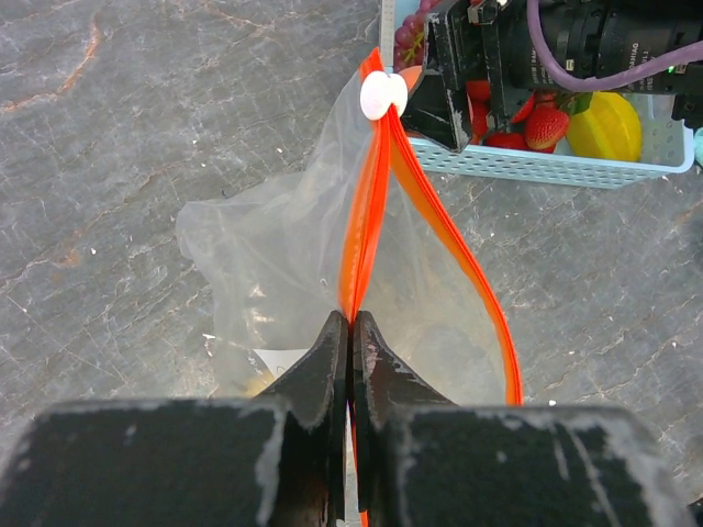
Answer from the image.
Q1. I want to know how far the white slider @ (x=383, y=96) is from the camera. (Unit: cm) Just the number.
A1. 14.5

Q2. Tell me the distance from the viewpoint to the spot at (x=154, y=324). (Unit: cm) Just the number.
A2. 37.7

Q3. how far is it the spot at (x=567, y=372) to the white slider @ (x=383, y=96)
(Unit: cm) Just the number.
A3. 39.0

